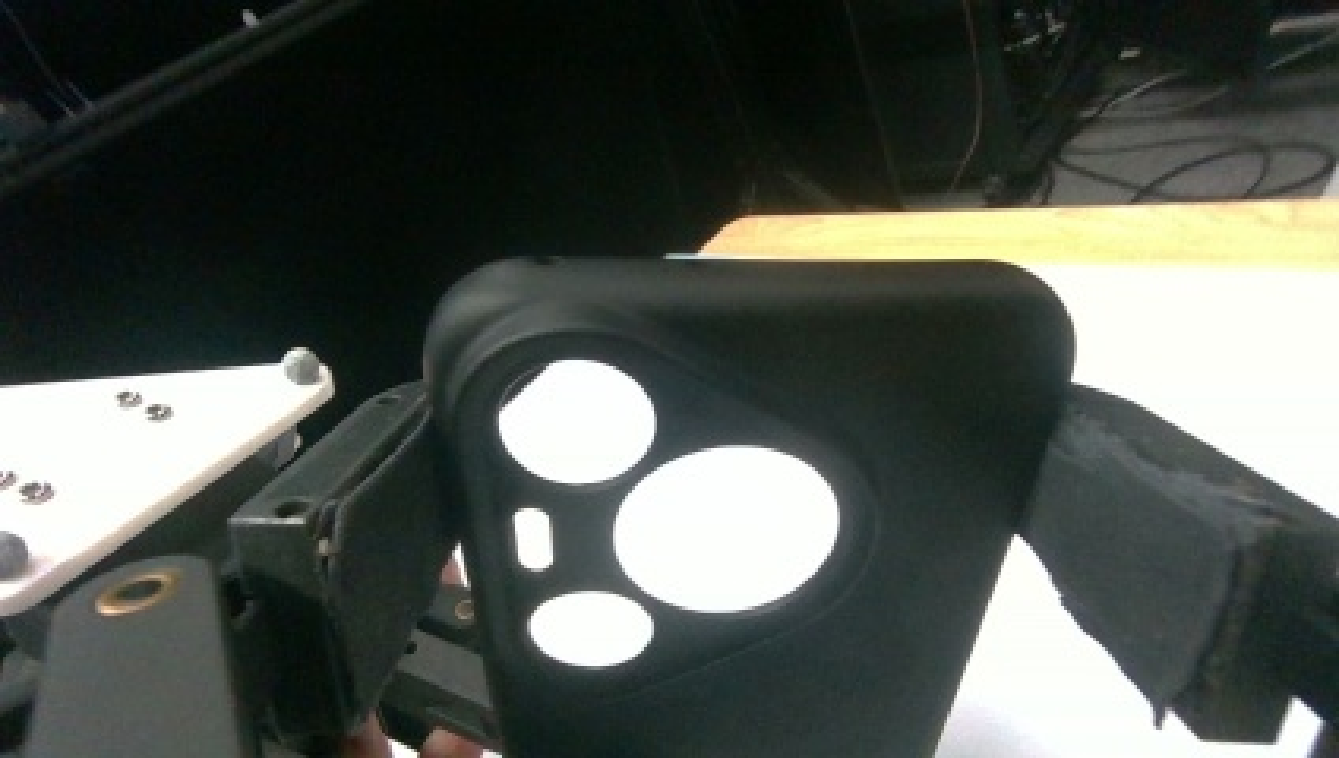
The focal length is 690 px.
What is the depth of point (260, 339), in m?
0.898
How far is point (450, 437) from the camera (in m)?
0.081
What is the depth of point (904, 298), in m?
0.077
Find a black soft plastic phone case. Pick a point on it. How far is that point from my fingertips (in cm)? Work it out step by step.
Where the fingertips would meet: pixel (722, 417), depth: about 11.2 cm
Black soft plastic phone case: pixel (879, 371), depth: about 7.9 cm
Forward = object depth - fingertip depth = 7.9 - 11.2 = -3.3 cm
Right of the fingertips: about 1.6 cm
Down from the fingertips: about -0.7 cm
Total distance = sqrt(forward^2 + right^2 + down^2) = sqrt((-3.3)^2 + 1.6^2 + (-0.7)^2) = 3.7 cm
